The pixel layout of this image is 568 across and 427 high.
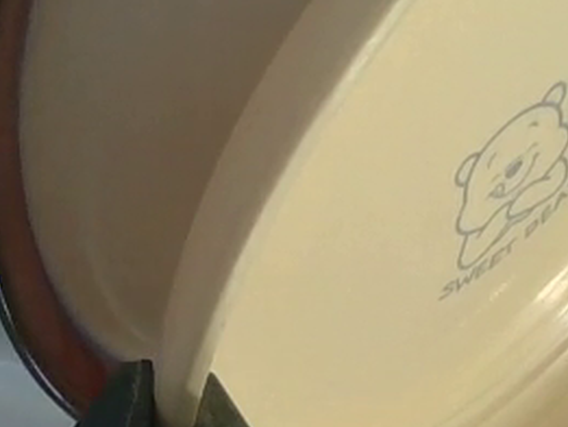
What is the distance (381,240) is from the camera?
0.16 metres

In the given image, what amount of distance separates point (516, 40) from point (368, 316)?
6.0 centimetres

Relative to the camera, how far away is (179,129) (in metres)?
0.19

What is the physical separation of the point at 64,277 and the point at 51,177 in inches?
0.90

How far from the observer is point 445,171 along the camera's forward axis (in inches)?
6.47

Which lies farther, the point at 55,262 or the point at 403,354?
the point at 403,354

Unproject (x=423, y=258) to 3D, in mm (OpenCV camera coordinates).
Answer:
(28, 9, 178)

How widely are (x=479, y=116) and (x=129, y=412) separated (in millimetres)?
85

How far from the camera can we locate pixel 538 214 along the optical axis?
0.20 m

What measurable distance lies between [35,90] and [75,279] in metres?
0.04

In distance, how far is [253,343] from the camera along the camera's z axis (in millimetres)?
154

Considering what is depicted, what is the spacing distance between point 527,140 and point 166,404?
0.317 feet

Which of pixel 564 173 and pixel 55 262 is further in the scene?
pixel 564 173

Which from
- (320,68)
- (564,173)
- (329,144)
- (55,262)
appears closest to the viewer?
(320,68)

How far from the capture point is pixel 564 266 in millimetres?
225

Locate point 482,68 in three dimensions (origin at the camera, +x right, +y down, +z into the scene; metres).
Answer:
(0.033, -0.024, 0.152)

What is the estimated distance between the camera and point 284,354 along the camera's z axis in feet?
0.54

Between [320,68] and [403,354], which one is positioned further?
[403,354]

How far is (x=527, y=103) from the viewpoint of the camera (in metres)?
0.17

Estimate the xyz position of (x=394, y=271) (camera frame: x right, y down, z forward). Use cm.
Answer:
(2.2, 1.2, 17.4)

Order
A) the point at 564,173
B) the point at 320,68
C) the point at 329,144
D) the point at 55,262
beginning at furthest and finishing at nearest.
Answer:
the point at 564,173 → the point at 55,262 → the point at 329,144 → the point at 320,68

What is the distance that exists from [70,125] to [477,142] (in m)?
0.08

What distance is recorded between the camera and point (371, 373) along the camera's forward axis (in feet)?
0.63
